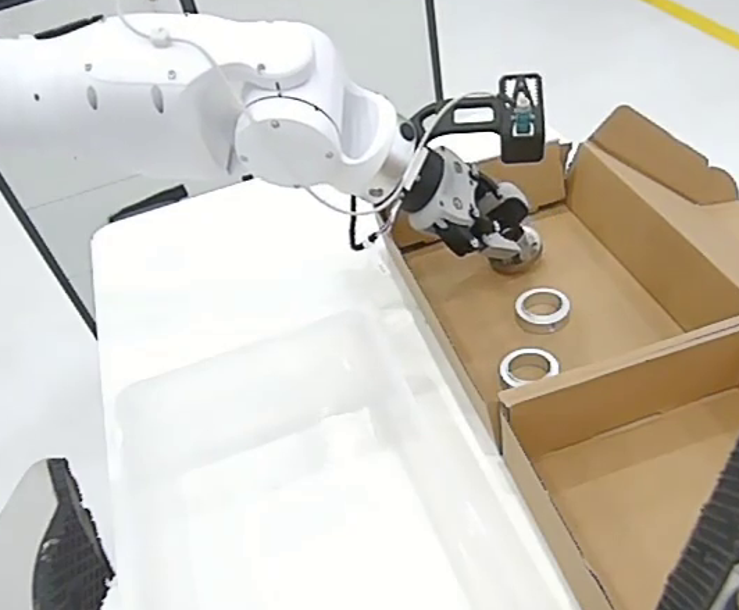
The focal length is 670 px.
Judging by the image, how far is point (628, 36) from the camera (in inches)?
105.76

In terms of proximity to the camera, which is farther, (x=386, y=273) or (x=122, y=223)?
(x=122, y=223)

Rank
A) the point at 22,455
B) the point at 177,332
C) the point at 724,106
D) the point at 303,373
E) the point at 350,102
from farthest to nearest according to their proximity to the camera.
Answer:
1. the point at 724,106
2. the point at 22,455
3. the point at 177,332
4. the point at 303,373
5. the point at 350,102

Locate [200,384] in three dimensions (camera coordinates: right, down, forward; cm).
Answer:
(-16.0, 7.3, 62.9)

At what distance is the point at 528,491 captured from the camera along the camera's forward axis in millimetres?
441

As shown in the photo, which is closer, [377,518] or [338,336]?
[377,518]

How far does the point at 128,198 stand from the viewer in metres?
1.178

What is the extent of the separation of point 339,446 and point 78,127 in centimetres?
29.1

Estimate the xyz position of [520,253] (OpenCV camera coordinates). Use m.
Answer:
(0.139, -0.050, 0.653)

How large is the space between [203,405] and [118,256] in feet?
0.962

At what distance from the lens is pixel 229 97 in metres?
0.493

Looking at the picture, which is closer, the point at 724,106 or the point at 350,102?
the point at 350,102

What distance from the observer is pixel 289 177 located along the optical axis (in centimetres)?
53.1

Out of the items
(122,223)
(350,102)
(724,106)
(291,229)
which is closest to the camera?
(350,102)

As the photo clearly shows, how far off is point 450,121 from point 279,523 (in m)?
0.341

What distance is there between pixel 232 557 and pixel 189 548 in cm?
3.6

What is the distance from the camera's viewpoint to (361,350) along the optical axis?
62.2 cm

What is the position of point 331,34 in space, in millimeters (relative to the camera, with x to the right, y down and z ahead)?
(-65, -419, 1132)

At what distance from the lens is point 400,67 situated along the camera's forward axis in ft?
3.896

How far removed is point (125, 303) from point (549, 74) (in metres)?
2.200

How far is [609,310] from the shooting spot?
2.006 ft

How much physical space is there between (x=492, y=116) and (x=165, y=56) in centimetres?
24.6

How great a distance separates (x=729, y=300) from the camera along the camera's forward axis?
0.522m
